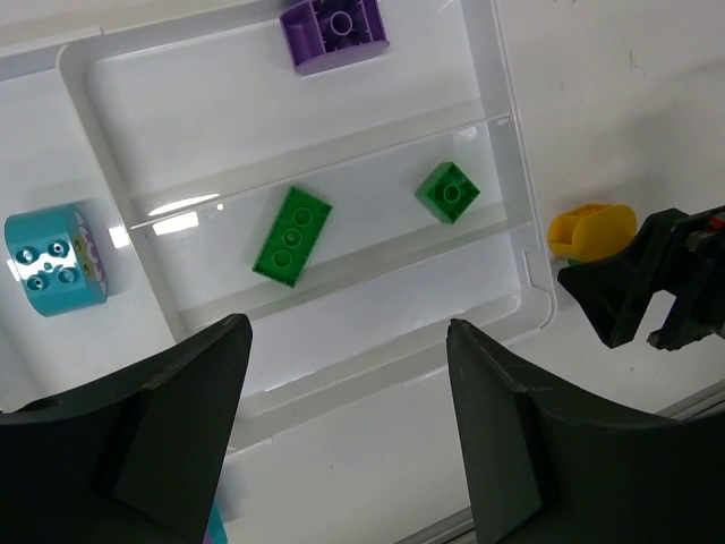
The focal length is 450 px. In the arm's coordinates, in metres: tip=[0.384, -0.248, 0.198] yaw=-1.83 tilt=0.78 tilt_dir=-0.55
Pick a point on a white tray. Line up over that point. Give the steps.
White tray: pixel (179, 125)
Where the gripper would land: (288, 266)
Offset right in the picture ≈ -0.068 m
Offset up in the picture ≈ 0.093 m
Picture right, in the arm's axes = (cos(yaw), sin(yaw)) = (cos(-1.83), sin(-1.83)) = (-0.256, -0.967)
Picture up, in the arm's axes = (-sin(yaw), cos(yaw)) = (0.967, -0.256)
Move = offset right · picture right + offset up · picture up = -0.068 · (-0.256, -0.967) + 0.093 · (0.967, -0.256) = (0.107, 0.042) m
Target = tip + move = (0.384, -0.248) + (0.107, 0.042) = (0.491, -0.206) m
Distance to move = √(0.107² + 0.042²) = 0.115 m
Already lined up (within 0.02 m)? 0.115 ≥ 0.02, so no
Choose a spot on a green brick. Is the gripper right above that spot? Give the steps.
Green brick: pixel (303, 214)
Where the gripper would land: (288, 266)
Offset right in the picture ≈ 0.010 m
Offset up in the picture ≈ 0.036 m
Picture right, in the arm's axes = (cos(yaw), sin(yaw)) = (cos(-1.83), sin(-1.83)) = (-0.256, -0.967)
Picture up, in the arm's axes = (-sin(yaw), cos(yaw)) = (0.967, -0.256)
Move = offset right · picture right + offset up · picture up = 0.010 · (-0.256, -0.967) + 0.036 · (0.967, -0.256) = (0.032, -0.019) m
Target = tip + move = (0.384, -0.248) + (0.032, -0.019) = (0.416, -0.267) m
Distance to move = √(0.032² + (-0.019)²) = 0.037 m
Lined up (within 0.02 m)? 0.037 ≥ 0.02, so no
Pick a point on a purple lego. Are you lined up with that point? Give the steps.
Purple lego: pixel (331, 34)
Where the gripper would land: (288, 266)
Offset right in the picture ≈ 0.023 m
Offset up in the picture ≈ 0.142 m
Picture right, in the arm's axes = (cos(yaw), sin(yaw)) = (cos(-1.83), sin(-1.83)) = (-0.256, -0.967)
Picture up, in the arm's axes = (-sin(yaw), cos(yaw)) = (0.967, -0.256)
Move = offset right · picture right + offset up · picture up = 0.023 · (-0.256, -0.967) + 0.142 · (0.967, -0.256) = (0.131, -0.059) m
Target = tip + move = (0.384, -0.248) + (0.131, -0.059) = (0.515, -0.307) m
Distance to move = √(0.131² + (-0.059)²) = 0.144 m
Lined up (within 0.02 m)? 0.144 ≥ 0.02, so no
